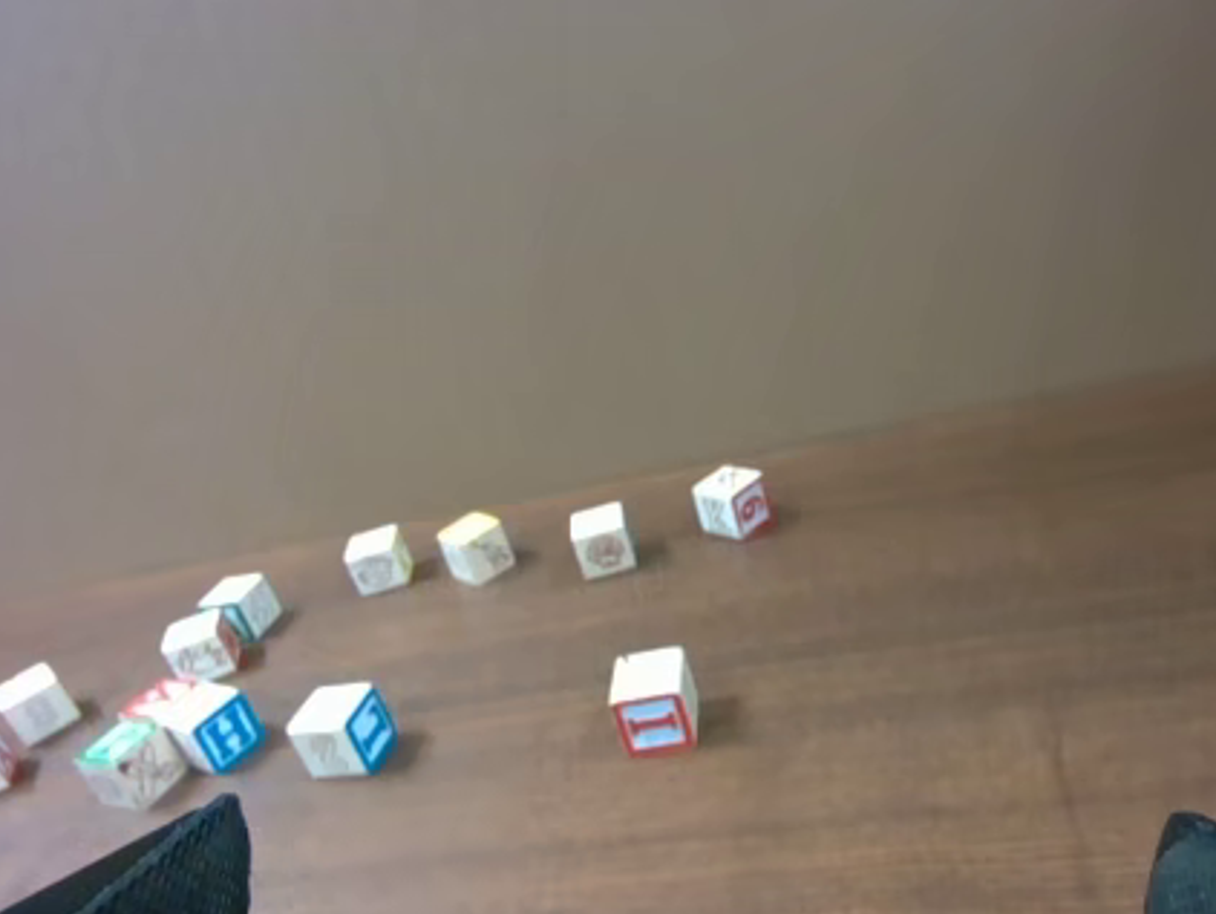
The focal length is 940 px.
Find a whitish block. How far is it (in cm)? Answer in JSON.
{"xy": [33, 702], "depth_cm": 51.3}
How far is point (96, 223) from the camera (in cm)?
58.6
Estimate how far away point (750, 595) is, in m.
0.472
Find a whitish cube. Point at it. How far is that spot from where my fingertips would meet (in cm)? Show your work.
Where the fingertips would meet: pixel (697, 857), depth: about 9.5 cm
Whitish cube: pixel (128, 762), depth: about 43.0 cm
Ahead = object depth - fingertip depth = 43.0 - 9.5 = 33.5 cm
Right of the fingertips: about -26.5 cm
Down from the fingertips: about 8.1 cm
Straight-line distance = sqrt(ahead^2 + right^2 + down^2) = sqrt(33.5^2 + (-26.5)^2 + 8.1^2) = 43.5 cm
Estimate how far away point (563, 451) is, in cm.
64.1
